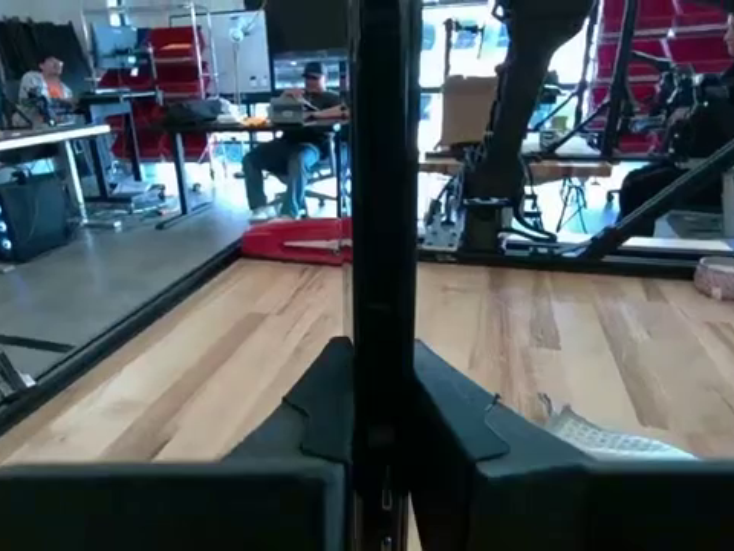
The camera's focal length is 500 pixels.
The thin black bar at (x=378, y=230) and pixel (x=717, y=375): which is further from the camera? Pixel (x=717, y=375) is further away.
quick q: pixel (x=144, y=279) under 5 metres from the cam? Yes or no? Yes.
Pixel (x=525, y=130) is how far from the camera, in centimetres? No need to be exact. Approximately 63 centimetres.
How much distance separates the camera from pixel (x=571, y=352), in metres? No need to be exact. Approximately 0.51 metres.
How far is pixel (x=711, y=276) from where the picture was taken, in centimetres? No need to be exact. Around 63 centimetres.
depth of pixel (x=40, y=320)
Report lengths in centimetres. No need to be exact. Pixel (x=40, y=320) sits about 233 centimetres away.
